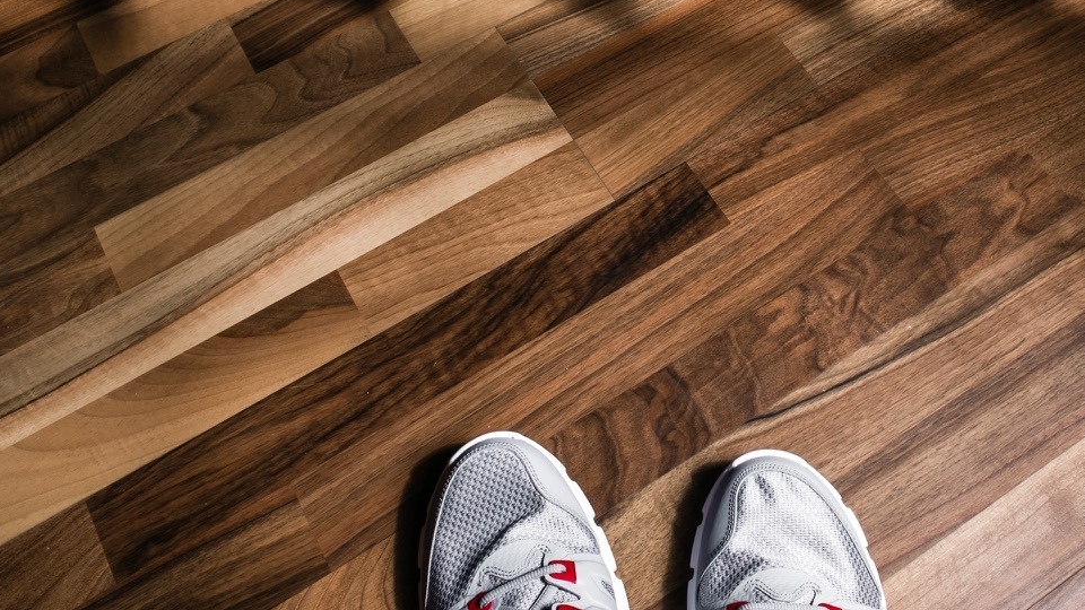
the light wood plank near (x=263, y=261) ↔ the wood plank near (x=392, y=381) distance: 11.3 cm
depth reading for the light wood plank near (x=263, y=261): 67.4 cm
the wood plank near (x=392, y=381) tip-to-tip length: 41.2 cm
